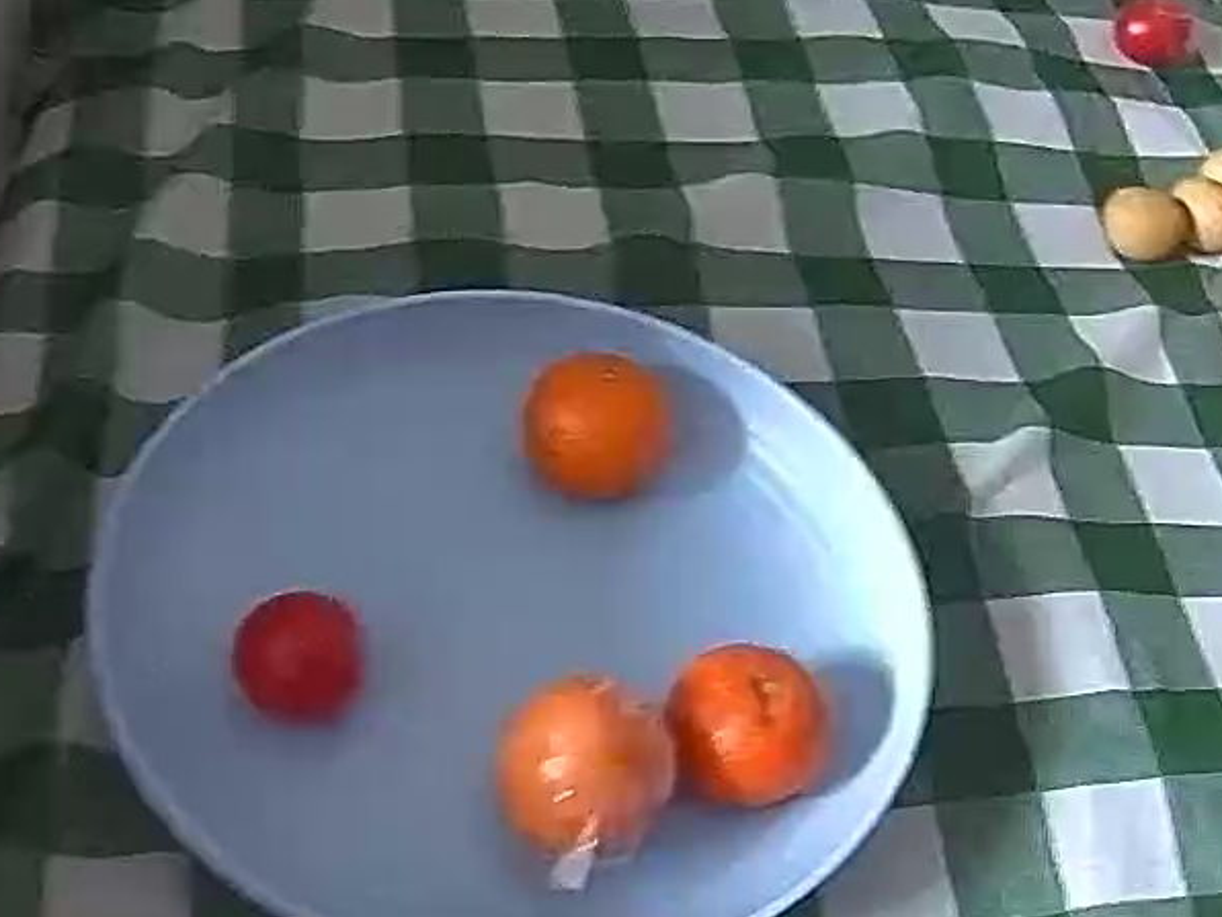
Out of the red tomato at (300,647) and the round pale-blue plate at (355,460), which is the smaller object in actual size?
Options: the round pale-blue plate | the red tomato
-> the red tomato
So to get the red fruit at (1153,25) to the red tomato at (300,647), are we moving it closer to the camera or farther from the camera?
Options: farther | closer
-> closer
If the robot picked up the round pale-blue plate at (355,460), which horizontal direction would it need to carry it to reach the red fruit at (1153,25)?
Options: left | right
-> right
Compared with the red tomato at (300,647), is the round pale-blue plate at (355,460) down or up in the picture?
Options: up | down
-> up
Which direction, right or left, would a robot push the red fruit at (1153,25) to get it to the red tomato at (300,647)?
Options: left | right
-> left
